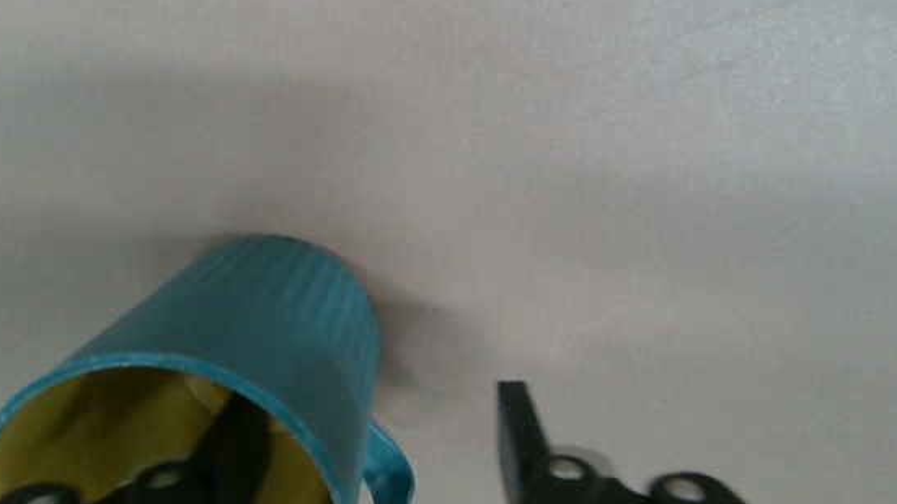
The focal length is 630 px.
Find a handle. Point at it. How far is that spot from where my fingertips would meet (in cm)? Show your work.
Where the fingertips would meet: pixel (381, 410), depth ≈ 16.4 cm
Handle: pixel (388, 475), depth ≈ 20.7 cm
Forward = object depth − fingertip depth = 20.7 − 16.4 = 4.3 cm
Right of the fingertips ≈ 0.0 cm
Down from the fingertips ≈ 3.7 cm
Distance = √(forward² + right² + down²) = √(4.3² + 0.0² + 3.7²) = 5.7 cm
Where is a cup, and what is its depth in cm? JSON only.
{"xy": [268, 323], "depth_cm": 15.6}
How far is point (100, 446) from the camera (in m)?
0.165
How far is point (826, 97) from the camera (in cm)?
20.3
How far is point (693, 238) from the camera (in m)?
0.213
